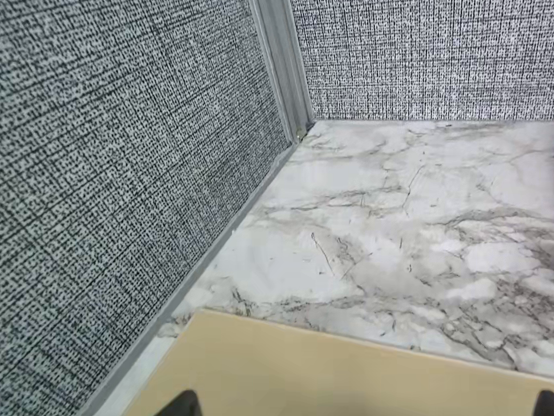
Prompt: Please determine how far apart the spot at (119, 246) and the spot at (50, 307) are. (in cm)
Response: 6.6 cm

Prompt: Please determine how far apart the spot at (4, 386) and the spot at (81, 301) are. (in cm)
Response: 6.6 cm

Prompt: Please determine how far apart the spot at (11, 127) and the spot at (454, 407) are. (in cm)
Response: 34.2 cm

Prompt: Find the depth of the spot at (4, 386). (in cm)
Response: 29.1 cm

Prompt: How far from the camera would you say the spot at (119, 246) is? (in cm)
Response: 35.3 cm

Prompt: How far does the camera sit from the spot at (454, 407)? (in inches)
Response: 7.0 in

